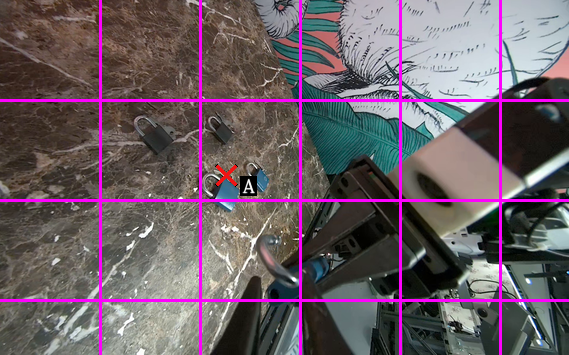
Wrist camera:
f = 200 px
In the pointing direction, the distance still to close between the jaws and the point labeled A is 27.0 cm.
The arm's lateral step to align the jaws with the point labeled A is 9.3 cm left.
